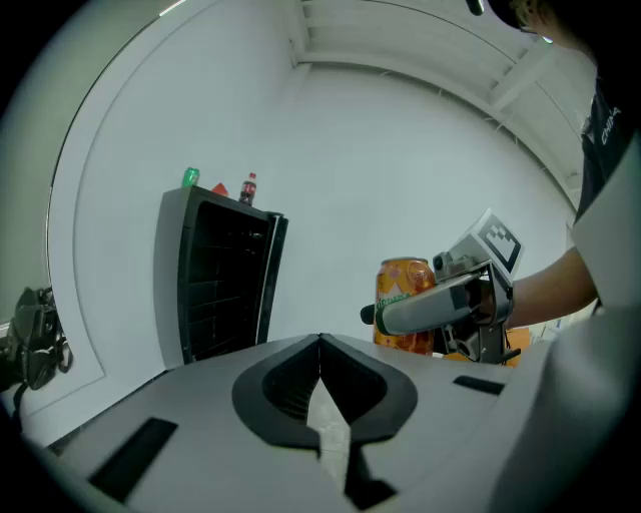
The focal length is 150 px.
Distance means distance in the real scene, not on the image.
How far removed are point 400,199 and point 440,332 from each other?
0.842 meters

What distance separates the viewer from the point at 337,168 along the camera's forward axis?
34.38 inches

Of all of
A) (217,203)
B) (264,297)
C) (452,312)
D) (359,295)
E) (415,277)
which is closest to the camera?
(452,312)

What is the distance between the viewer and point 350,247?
0.891m

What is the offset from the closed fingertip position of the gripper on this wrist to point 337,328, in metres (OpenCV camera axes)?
(0.097, 0.420, 0.830)

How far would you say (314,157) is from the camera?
2.940 ft

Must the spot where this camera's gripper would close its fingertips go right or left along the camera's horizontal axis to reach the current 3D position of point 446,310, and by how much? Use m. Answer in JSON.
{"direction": "right", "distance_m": 0.086}

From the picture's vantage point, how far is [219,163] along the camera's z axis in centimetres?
60.4

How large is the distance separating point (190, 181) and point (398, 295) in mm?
764

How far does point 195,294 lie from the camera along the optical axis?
0.618 meters

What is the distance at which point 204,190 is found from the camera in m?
0.345

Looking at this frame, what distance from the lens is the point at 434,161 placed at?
0.732 meters

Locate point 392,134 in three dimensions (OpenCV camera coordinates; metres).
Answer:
(0.465, -0.799, 0.777)

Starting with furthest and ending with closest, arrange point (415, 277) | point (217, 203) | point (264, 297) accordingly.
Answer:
point (264, 297)
point (217, 203)
point (415, 277)

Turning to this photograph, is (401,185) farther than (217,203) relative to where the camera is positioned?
Yes

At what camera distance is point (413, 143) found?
0.752 metres

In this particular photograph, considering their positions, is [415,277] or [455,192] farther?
[455,192]

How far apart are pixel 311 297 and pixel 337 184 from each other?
730 millimetres

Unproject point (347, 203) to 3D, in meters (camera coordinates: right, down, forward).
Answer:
(0.156, -0.319, 0.877)

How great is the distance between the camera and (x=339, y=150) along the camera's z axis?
86.2 cm

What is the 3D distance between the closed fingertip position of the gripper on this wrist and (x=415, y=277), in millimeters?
98

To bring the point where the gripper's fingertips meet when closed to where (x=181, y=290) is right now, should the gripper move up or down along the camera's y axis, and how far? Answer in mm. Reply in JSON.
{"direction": "down", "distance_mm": 43}

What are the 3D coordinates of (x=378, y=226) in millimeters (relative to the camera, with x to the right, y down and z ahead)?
(335, -175, 848)

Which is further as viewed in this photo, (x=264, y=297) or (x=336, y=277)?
(x=336, y=277)

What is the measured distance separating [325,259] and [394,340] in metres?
0.804

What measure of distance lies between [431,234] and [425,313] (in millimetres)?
907

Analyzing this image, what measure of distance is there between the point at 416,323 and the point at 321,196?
35.98 inches
